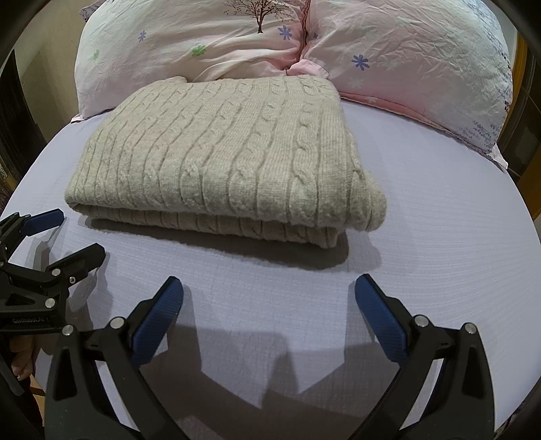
[INFO] true distance the spot at (x=161, y=106) to the spot at (x=113, y=235): 4.5 inches
[INFO] line length the spot at (x=379, y=119) to the spot at (x=344, y=235): 8.3 inches
[INFO] the spot at (x=113, y=235) distance from lens: 5.1 inches
[INFO] the spot at (x=145, y=101) to the spot at (x=265, y=141) straight line: 5.8 inches
[INFO] the spot at (x=344, y=235) distance from viewpoint: 5.1 inches
[INFO] the spot at (x=265, y=141) camera distance: 4.3 inches
[INFO] distance camera to the spot at (x=231, y=164): 4.0 inches
